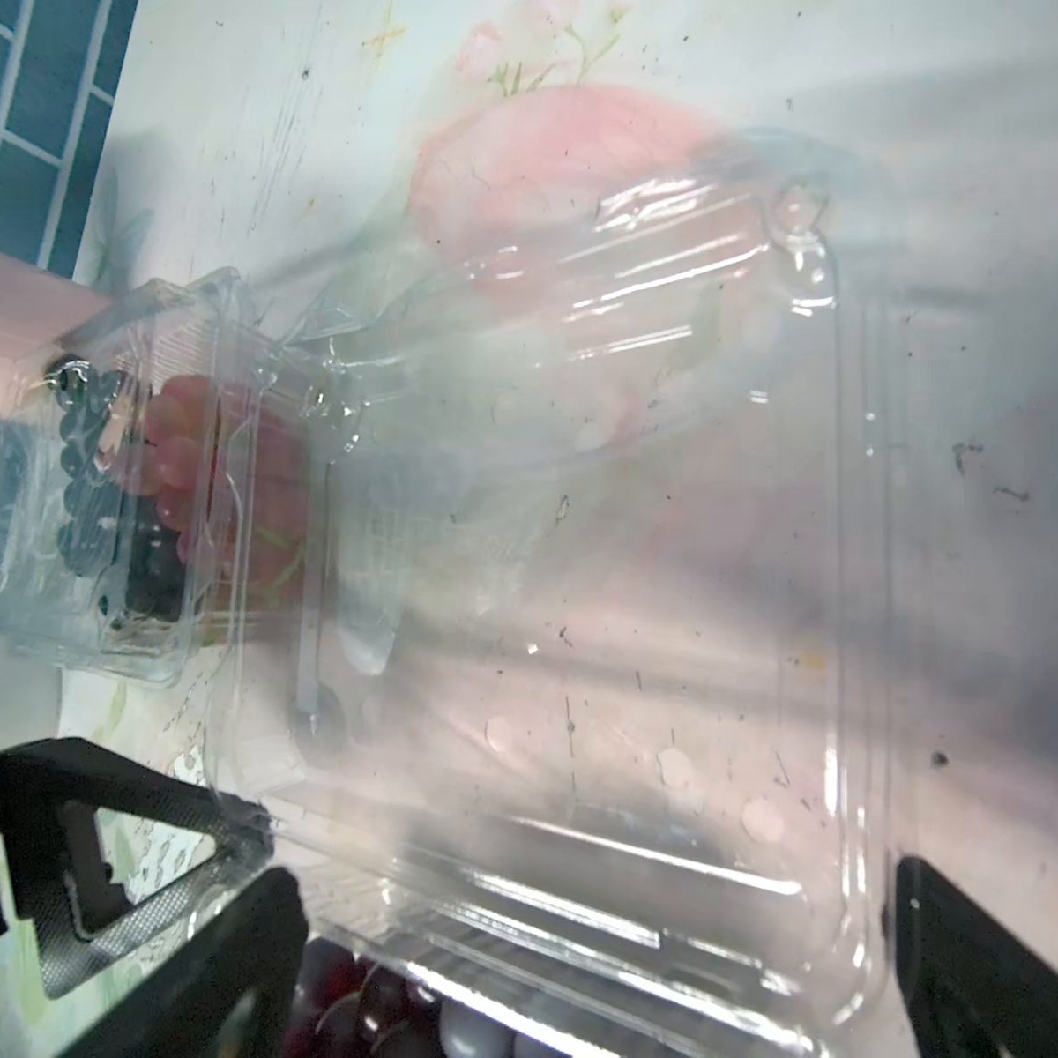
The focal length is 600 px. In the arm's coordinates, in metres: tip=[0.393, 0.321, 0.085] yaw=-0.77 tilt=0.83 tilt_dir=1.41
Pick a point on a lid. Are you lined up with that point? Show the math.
Lid: pixel (638, 642)
Where the gripper would land if it went straight down: (720, 801)
Error right in the image ≈ -0.023 m
Error up in the image ≈ 0.038 m
Image right, in the arm's axes = (cos(yaw), sin(yaw)) = (cos(-0.77), sin(-0.77)) = (0.718, -0.696)
Image up, in the arm's axes = (-sin(yaw), cos(yaw)) = (0.696, 0.718)
Move = error right * image right + error up * image up = -0.023 * (0.718, -0.696) + 0.038 * (0.696, 0.718) = (0.010, 0.043) m
Goal = tip + move = (0.393, 0.321) + (0.010, 0.043) = (0.403, 0.364) m
Distance to move = sqrt(0.010^2 + 0.043^2) = 0.044 m
Lined up (within 0.02 m)? 0.044 >= 0.02, so no
